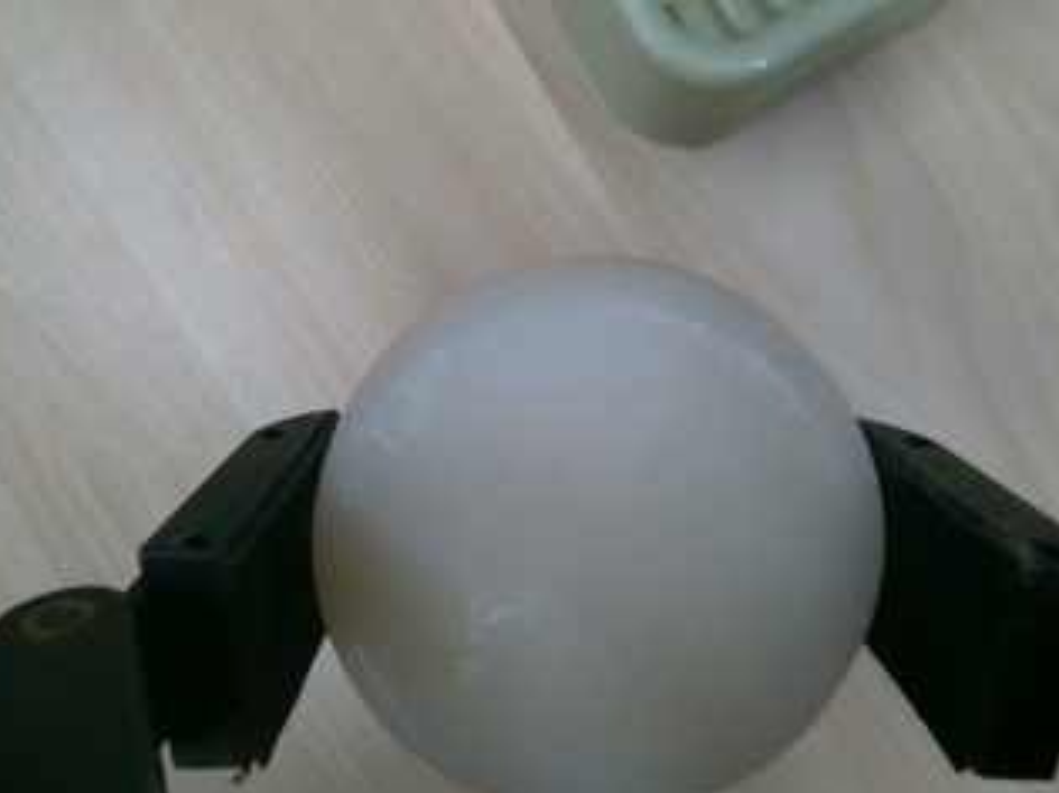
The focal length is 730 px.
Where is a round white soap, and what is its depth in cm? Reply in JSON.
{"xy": [596, 529], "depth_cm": 7.5}
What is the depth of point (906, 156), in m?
0.162
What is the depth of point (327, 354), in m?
0.168
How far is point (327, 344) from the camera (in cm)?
16.8
